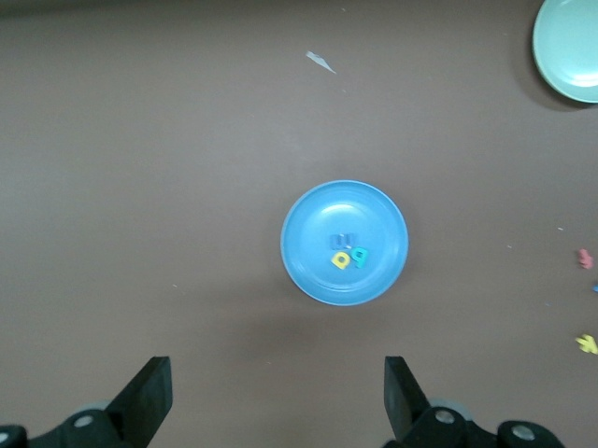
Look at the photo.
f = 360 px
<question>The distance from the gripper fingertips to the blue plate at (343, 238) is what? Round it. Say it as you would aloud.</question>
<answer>Forty-three centimetres</answer>
